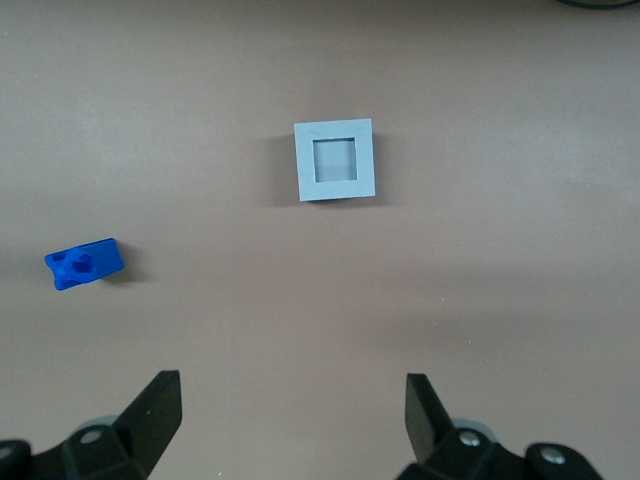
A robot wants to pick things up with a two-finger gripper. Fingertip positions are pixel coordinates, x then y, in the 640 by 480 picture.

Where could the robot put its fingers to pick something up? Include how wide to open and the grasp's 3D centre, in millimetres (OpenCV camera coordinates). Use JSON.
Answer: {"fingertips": [[73, 291], [81, 241]], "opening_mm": 65, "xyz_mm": [-307, 32, 475]}

